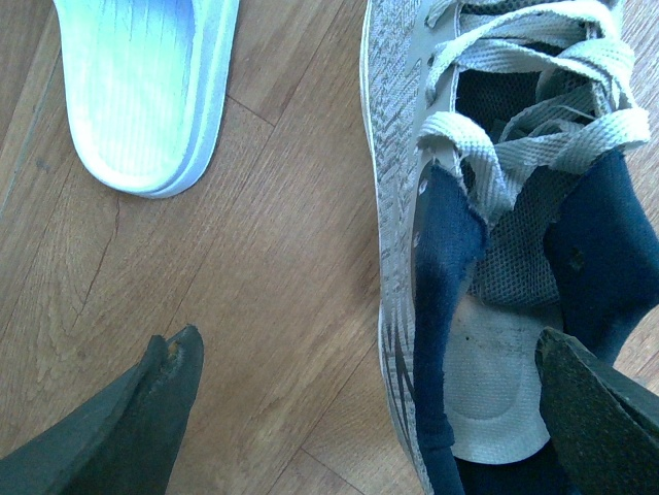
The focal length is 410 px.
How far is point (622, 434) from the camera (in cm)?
7.2
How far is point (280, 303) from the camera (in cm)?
22.3
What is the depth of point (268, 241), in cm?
21.9
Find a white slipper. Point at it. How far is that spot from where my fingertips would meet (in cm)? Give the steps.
Where the fingertips would meet: pixel (365, 338), depth ≈ 10.2 cm
White slipper: pixel (147, 61), depth ≈ 20.4 cm
Forward = object depth - fingertip depth = 20.4 - 10.2 = 10.2 cm
Right of the fingertips ≈ -10.0 cm
Down from the fingertips ≈ -11.7 cm
Distance = sqrt(forward^2 + right^2 + down^2) = sqrt(10.2^2 + (-10.0)^2 + (-11.7)^2) = 18.5 cm
